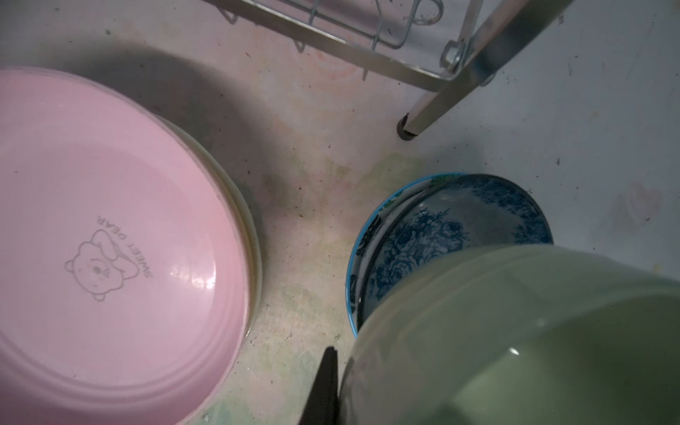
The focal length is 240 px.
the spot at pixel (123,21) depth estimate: 157 mm
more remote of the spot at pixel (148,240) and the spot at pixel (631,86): The spot at pixel (631,86)
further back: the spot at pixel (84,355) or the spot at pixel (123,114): The spot at pixel (84,355)
